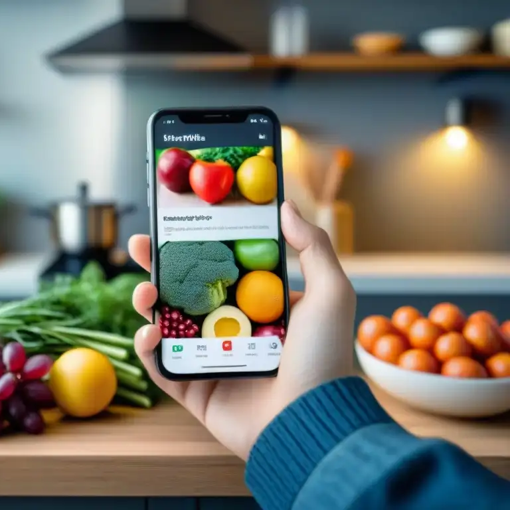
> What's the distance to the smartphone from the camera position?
Approximately 22.3 in.
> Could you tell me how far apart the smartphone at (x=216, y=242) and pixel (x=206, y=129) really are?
Approximately 2.5 in.
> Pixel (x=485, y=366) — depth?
Approximately 24.1 in.
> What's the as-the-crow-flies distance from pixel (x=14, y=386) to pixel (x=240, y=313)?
Approximately 5.2 in.
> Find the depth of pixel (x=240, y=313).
Approximately 22.1 in.
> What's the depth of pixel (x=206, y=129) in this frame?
Approximately 22.6 in.
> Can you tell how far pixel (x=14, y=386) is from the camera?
Approximately 22.8 in.
